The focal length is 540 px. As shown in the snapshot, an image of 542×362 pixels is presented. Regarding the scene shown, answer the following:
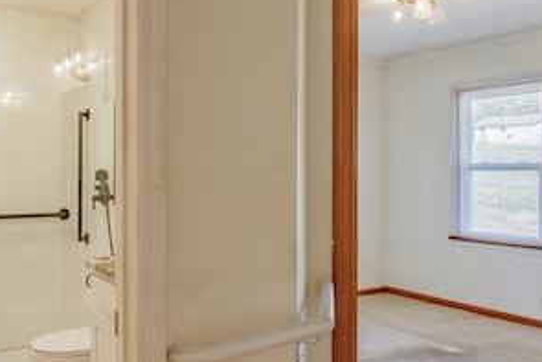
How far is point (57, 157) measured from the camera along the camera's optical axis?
376cm

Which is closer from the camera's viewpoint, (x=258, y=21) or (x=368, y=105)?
(x=258, y=21)

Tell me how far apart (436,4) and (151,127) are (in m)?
3.28

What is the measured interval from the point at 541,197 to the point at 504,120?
2.53 ft

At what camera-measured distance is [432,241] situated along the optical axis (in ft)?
18.6

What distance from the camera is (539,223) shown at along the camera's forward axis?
4.90m

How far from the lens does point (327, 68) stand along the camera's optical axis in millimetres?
1768

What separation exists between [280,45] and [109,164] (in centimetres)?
233

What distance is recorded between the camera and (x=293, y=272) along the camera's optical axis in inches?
52.3

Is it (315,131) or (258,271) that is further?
(315,131)

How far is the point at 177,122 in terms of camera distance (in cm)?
112

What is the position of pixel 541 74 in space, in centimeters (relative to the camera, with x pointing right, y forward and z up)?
(220, 471, 89)

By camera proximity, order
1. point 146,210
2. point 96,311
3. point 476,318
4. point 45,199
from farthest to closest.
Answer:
point 476,318
point 45,199
point 96,311
point 146,210

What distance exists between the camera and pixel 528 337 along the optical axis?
14.9 feet

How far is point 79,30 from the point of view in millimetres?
3781

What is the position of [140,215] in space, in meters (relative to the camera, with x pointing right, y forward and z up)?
(-0.27, 1.06, -0.07)

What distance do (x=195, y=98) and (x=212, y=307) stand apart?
1.52ft

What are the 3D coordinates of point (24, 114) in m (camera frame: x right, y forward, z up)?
(-1.76, 3.66, 0.47)

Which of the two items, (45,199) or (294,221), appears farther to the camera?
(45,199)

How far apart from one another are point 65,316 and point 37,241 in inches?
23.5

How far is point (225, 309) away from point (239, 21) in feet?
2.15

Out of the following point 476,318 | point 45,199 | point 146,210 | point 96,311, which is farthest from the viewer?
point 476,318

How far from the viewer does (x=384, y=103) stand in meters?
5.94
